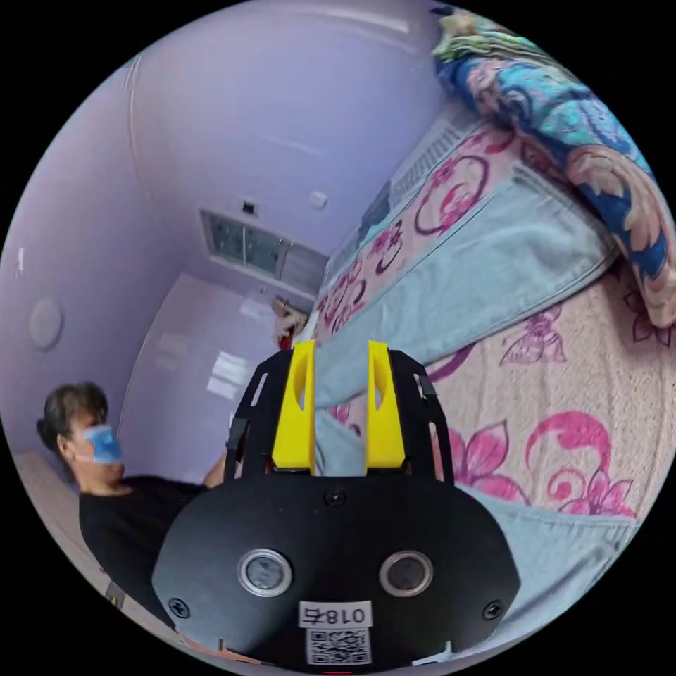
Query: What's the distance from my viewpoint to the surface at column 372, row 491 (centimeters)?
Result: Around 4.5 cm
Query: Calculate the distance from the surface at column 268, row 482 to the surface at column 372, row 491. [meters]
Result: Around 0.029 m
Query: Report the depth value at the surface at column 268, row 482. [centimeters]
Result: Around 4.7 cm
